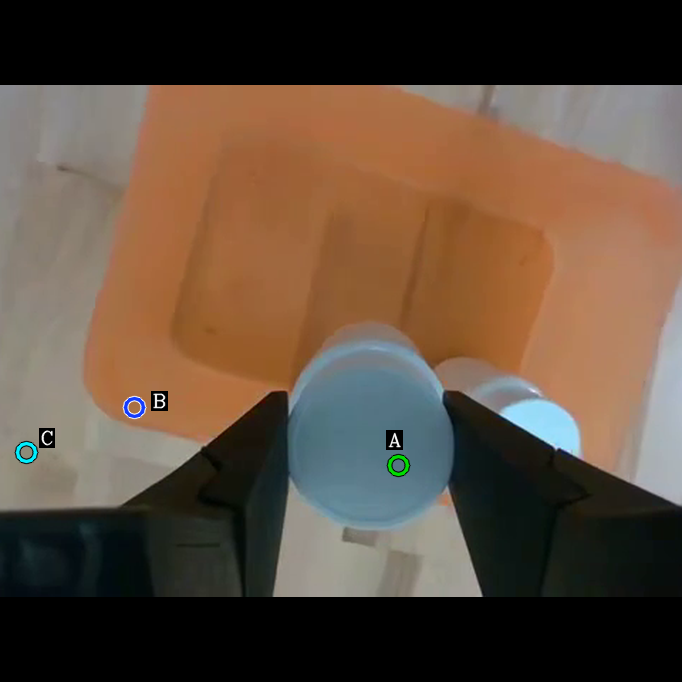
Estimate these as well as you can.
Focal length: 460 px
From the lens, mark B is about 21.4 cm away.
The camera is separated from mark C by 21.2 cm.
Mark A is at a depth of 10.0 cm.
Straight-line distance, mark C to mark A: 19.7 cm.
